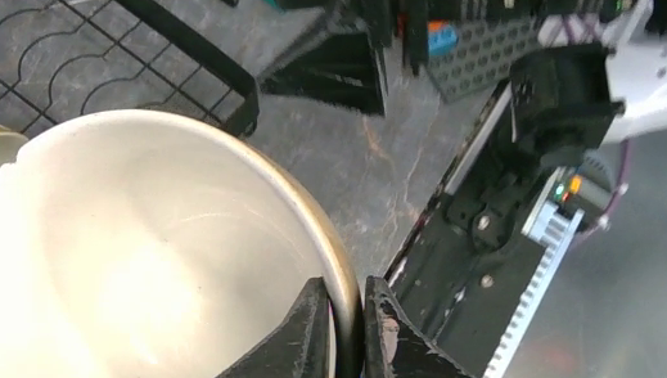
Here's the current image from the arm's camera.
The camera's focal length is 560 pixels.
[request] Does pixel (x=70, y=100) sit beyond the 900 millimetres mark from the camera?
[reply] no
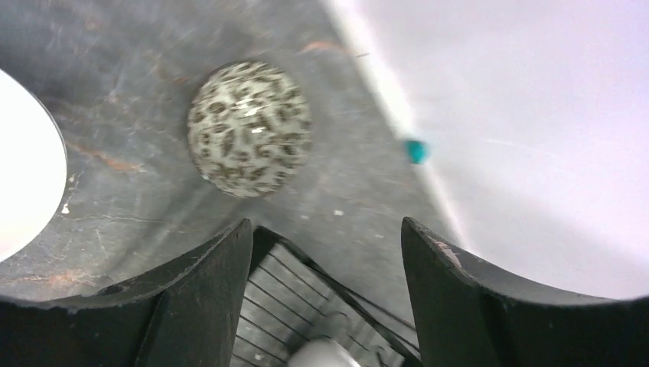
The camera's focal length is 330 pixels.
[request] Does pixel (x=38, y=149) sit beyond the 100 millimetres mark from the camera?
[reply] yes
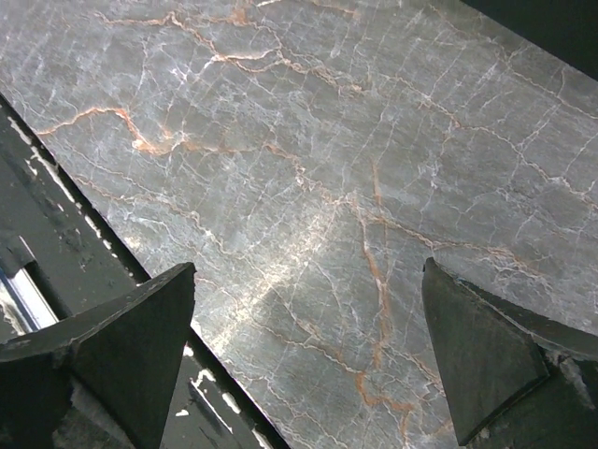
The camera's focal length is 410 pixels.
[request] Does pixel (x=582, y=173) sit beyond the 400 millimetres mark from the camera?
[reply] no
